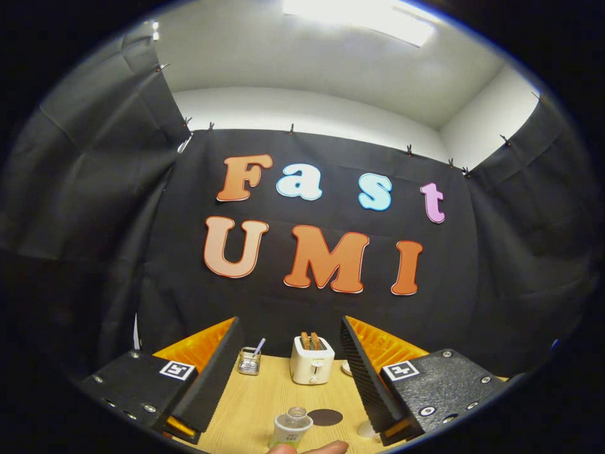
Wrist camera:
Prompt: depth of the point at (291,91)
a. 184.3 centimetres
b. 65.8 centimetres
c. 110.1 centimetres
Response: a

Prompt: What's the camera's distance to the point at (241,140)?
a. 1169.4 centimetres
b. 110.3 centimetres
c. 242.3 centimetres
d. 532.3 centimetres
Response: b

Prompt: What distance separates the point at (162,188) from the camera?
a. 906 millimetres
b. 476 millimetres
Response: a

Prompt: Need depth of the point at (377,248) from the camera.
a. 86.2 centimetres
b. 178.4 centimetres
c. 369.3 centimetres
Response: a

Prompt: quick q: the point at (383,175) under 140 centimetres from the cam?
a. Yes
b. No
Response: a

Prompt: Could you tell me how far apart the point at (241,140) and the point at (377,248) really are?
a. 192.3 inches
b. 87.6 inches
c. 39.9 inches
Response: c

